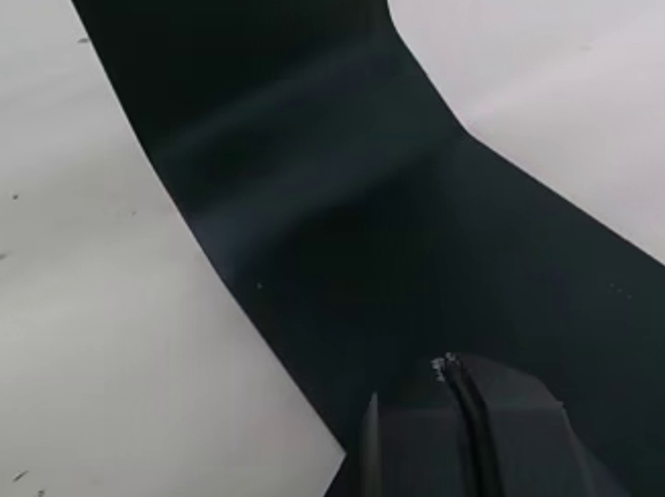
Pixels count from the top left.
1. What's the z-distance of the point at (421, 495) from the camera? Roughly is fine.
7 centimetres
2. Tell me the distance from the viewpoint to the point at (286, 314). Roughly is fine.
12 centimetres
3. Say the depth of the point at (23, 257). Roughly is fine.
15 centimetres
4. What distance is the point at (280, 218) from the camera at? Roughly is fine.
14 centimetres
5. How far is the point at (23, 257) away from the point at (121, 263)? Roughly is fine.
2 centimetres
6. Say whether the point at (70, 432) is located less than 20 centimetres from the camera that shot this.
yes
